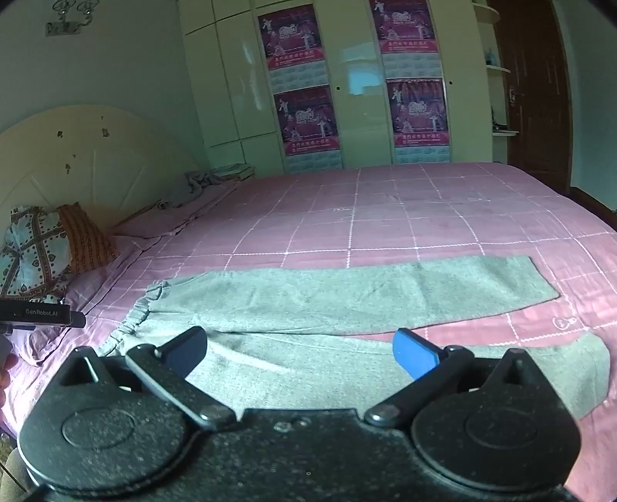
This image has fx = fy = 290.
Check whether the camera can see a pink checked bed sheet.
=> Yes
